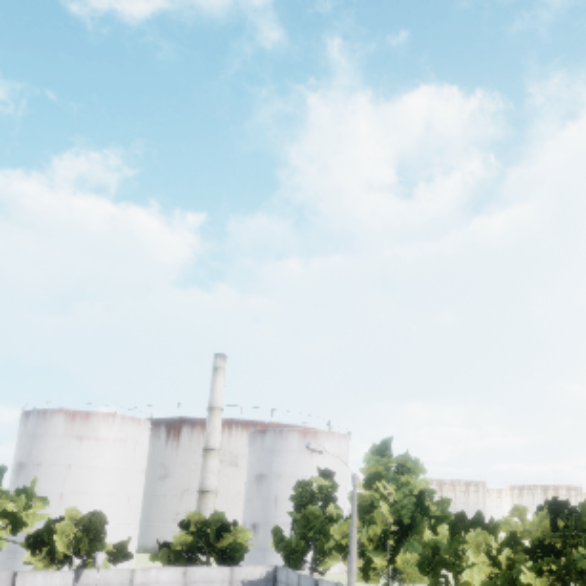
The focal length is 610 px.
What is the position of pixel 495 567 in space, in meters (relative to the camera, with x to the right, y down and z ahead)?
(8.26, 11.39, 22.66)

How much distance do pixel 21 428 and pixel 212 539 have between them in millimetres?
36294

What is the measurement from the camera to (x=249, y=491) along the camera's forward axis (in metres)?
75.3

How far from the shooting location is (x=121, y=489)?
68.0 m

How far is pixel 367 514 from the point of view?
102 ft

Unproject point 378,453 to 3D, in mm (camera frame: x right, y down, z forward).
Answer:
(4745, 8892, 31812)

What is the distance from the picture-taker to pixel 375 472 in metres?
30.5

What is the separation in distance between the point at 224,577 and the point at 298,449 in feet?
114

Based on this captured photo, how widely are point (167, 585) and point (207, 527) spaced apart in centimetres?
612

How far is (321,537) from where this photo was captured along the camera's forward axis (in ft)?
139

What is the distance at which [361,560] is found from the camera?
29803 mm

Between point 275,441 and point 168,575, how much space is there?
36677 millimetres

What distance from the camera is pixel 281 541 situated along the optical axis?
40864 millimetres

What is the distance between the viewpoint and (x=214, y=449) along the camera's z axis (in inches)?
2801

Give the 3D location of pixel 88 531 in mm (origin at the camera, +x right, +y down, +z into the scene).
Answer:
(-12568, 15642, 40402)

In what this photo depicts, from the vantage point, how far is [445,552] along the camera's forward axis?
24.2 metres
